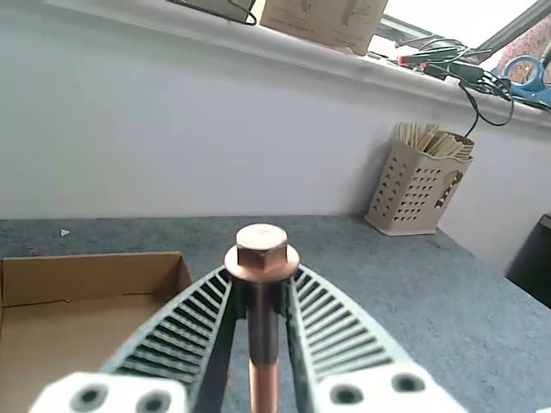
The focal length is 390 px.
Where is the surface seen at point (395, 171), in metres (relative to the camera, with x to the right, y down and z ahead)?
(0.201, -0.058, 0.647)

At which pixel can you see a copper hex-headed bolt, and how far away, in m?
(260, 253), 0.115 m

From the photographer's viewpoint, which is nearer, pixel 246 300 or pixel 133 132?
pixel 246 300

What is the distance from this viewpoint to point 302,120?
561 mm

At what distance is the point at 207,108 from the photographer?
48.7cm

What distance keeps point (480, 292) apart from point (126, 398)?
0.635 m

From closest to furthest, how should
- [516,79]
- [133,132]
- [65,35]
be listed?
[65,35]
[133,132]
[516,79]

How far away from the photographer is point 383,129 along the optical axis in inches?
25.37

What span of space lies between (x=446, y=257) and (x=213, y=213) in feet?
1.335

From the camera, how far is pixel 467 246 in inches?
37.23

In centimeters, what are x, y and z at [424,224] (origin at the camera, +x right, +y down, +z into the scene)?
(27.2, 3.3, 70.6)

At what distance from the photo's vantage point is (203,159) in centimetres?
52.2

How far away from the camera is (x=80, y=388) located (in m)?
0.074

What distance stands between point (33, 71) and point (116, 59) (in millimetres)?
80

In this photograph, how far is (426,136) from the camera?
25.83 inches

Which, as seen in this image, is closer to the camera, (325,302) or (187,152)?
(325,302)

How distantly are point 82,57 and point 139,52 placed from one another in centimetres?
5.7

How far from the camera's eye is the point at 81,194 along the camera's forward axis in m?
0.471
